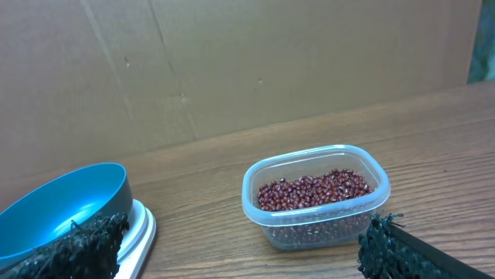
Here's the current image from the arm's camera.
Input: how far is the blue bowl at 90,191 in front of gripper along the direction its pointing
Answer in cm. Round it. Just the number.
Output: 25
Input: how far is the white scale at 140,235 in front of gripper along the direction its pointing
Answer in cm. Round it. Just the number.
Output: 18
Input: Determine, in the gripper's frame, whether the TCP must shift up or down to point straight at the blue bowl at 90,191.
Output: down
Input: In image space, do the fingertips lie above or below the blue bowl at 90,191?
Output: below
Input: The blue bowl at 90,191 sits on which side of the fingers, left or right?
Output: left
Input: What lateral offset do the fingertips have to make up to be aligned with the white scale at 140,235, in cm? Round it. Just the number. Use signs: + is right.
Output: -14
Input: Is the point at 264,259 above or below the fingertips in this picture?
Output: below
